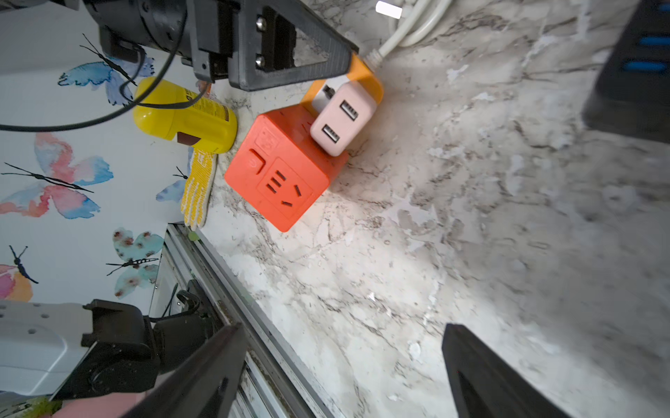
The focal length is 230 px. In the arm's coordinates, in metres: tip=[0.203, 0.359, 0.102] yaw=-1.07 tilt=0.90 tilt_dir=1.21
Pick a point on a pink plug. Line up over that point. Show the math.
Pink plug: pixel (342, 121)
Spot straight below the gripper: (424, 303)
Offset right in the picture ≈ -0.023 m
Offset up in the picture ≈ 0.110 m
Picture right, in the arm's axes = (cos(yaw), sin(yaw)) = (cos(-1.07), sin(-1.07)) = (0.480, -0.877)
Picture up, in the arm's axes = (-sin(yaw), cos(yaw)) = (0.877, 0.480)
Move = offset right × picture right + offset up × picture up = -0.023 × (0.480, -0.877) + 0.110 × (0.877, 0.480) = (0.085, 0.073) m
Goal = tip + move = (0.203, 0.359) + (0.085, 0.073) = (0.288, 0.432) m
Length of the move = √(0.085² + 0.073²) = 0.112 m
Already lined up (within 0.02 m)? 0.112 ≥ 0.02, so no
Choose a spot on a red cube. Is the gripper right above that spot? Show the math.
Red cube: pixel (279, 173)
Spot straight below the gripper: (424, 303)
Offset right in the picture ≈ -0.064 m
Offset up in the picture ≈ 0.082 m
Picture right, in the arm's axes = (cos(yaw), sin(yaw)) = (cos(-1.07), sin(-1.07)) = (0.480, -0.877)
Picture up, in the arm's axes = (-sin(yaw), cos(yaw)) = (0.877, 0.480)
Move = offset right × picture right + offset up × picture up = -0.064 × (0.480, -0.877) + 0.082 × (0.877, 0.480) = (0.041, 0.095) m
Goal = tip + move = (0.203, 0.359) + (0.041, 0.095) = (0.244, 0.454) m
Length of the move = √(0.041² + 0.095²) = 0.103 m
Lined up (within 0.02 m)? 0.103 ≥ 0.02, so no
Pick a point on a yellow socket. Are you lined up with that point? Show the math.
Yellow socket: pixel (367, 78)
Spot straight below the gripper: (424, 303)
Offset right in the picture ≈ -0.019 m
Offset up in the picture ≈ 0.153 m
Picture right, in the arm's axes = (cos(yaw), sin(yaw)) = (cos(-1.07), sin(-1.07)) = (0.480, -0.877)
Picture up, in the arm's axes = (-sin(yaw), cos(yaw)) = (0.877, 0.480)
Move = offset right × picture right + offset up × picture up = -0.019 × (0.480, -0.877) + 0.153 × (0.877, 0.480) = (0.125, 0.090) m
Goal = tip + move = (0.203, 0.359) + (0.125, 0.090) = (0.328, 0.449) m
Length of the move = √(0.125² + 0.090²) = 0.154 m
Lined up (within 0.02 m)? 0.154 ≥ 0.02, so no
